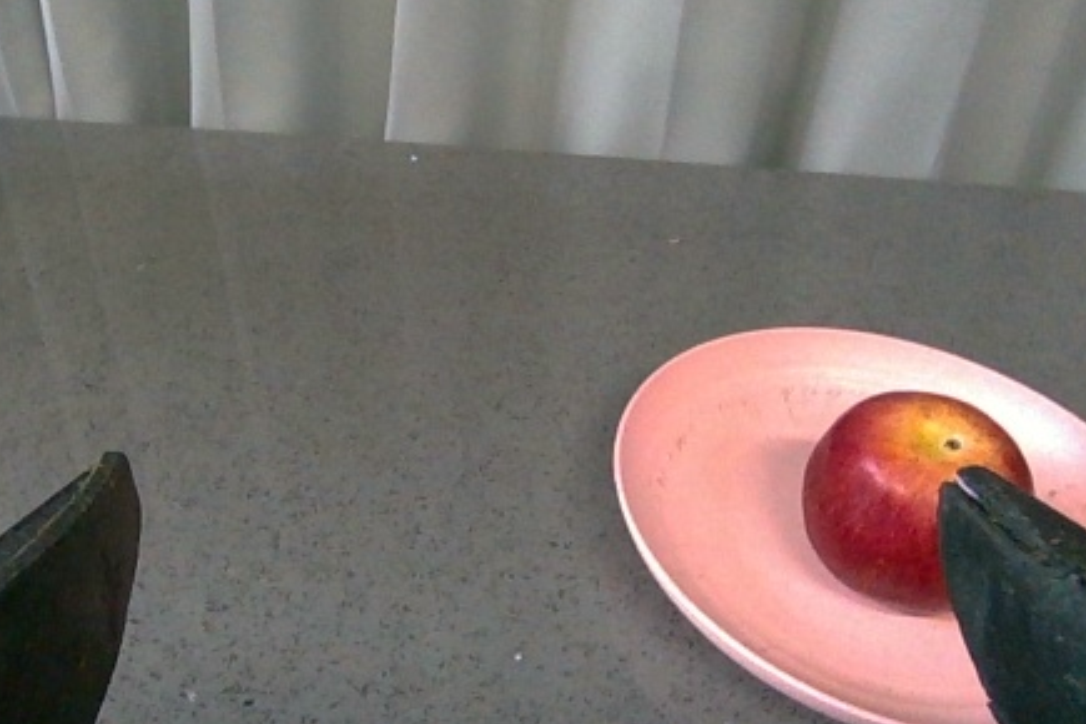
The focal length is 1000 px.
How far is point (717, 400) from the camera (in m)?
0.479
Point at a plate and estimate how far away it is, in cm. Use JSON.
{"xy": [725, 420], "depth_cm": 47.2}
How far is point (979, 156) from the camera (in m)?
0.715
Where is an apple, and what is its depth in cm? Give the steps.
Location: (880, 465)
Edges: (840, 580), (969, 406)
Size in pixels = √((969 − 840)² + (580 − 406)²) = 217 px
Real size ≈ 8.1 cm
Distance from the camera = focal length × real size ÷ size in pixels = 1000 × 8.1 ÷ 217 = 37.3 cm
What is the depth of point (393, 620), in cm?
37.7
